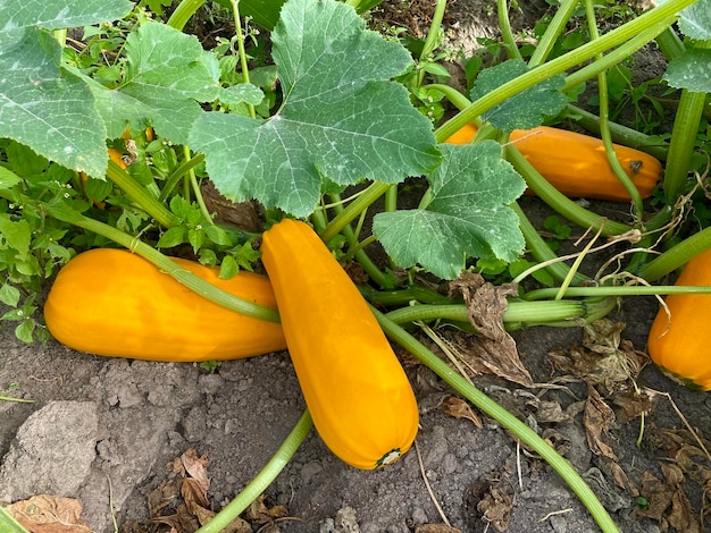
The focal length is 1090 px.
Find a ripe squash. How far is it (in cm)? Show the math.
Position in the image: (339, 350)
Opposite edges: (282, 221), (389, 462)
Size in pixels = √((389 - 282)² + (462 - 221)²) = 264 px
Physical size ≈ 24.2 cm
Distance = focal length × physical size / size in pixels = 1090 × 24.2 / 264 = 99.9 cm
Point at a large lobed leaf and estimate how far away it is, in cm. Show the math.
Position in the image: (458, 214)
Opposite edges: (395, 262), (515, 170)
Size in pixels = √((515 - 395)² + (262 - 170)²) = 151 px
Physical size ≈ 13.2 cm
Distance = focal length × physical size / size in pixels = 1090 × 13.2 / 151 = 95.3 cm
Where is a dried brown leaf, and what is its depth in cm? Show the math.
Position in the image: (491, 329)
Opposite edges: (470, 272), (509, 380)
Size in pixels = √((509 - 470)² + (380 - 272)²) = 115 px
Physical size ≈ 11.1 cm
Distance = focal length × physical size / size in pixels = 1090 × 11.1 / 115 = 105.2 cm
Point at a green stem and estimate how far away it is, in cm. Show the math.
Position in the image: (166, 265)
Opposite edges: (50, 206), (277, 320)
Size in pixels = √((277 - 50)² + (320 - 206)²) = 254 px
Physical size ≈ 24.5 cm
Distance = focal length × physical size / size in pixels = 1090 × 24.5 / 254 = 105.1 cm
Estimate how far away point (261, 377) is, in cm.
110.3
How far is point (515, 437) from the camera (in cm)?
104.1
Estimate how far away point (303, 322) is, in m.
1.025
